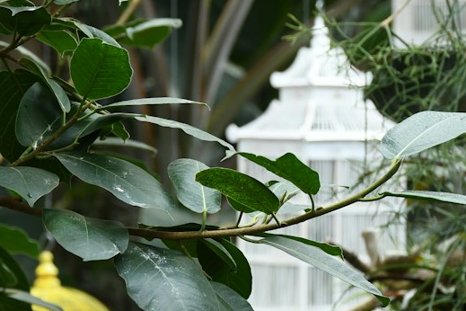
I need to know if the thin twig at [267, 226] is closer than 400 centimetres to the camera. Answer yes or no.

Yes

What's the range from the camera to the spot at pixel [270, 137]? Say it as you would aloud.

Three hundred thirteen centimetres

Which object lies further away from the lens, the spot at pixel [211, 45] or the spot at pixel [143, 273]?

The spot at pixel [211, 45]

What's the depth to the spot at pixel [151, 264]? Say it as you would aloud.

One hundred ninety-two centimetres

